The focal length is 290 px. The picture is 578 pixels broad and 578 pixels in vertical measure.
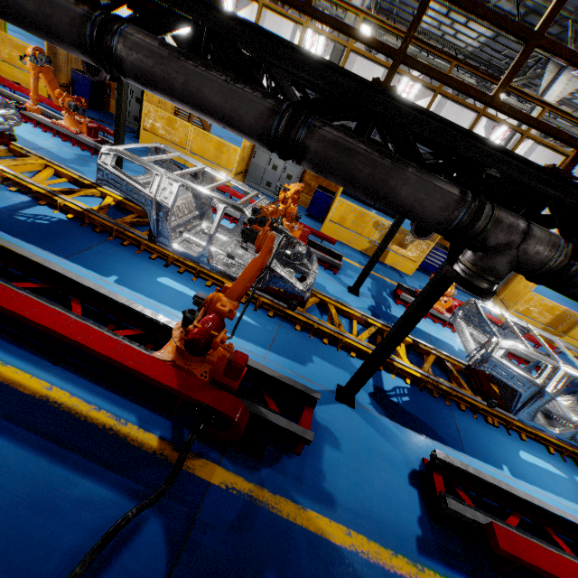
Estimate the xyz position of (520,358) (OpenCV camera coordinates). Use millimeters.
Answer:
(7189, 2144, 8969)

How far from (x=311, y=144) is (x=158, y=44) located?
69.1 inches

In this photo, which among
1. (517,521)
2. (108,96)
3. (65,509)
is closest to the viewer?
(65,509)

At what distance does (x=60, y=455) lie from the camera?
3.02 meters

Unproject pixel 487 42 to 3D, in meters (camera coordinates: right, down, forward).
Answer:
(9.58, -11.89, 13.96)

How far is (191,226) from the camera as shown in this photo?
274 inches

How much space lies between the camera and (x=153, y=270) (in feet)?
19.2

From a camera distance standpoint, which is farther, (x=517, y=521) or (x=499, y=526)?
(x=517, y=521)

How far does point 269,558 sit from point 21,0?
608cm

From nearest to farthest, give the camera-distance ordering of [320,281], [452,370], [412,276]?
[452,370] → [320,281] → [412,276]

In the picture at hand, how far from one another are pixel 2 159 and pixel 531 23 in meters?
17.9

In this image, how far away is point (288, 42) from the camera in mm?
2904

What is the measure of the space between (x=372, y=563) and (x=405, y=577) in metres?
0.43

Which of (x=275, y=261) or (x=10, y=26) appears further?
(x=10, y=26)

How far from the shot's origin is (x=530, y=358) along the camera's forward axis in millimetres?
8828

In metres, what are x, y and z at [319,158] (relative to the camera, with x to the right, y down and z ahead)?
(0.30, -1.29, 2.85)

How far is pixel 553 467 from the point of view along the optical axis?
230 inches

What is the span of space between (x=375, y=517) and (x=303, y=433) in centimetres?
139

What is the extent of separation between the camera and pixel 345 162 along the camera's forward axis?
2805 mm

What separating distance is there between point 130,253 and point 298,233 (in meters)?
4.69

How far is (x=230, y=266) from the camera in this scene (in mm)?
6418

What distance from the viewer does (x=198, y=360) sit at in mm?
3912

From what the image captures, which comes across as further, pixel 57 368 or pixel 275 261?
pixel 275 261
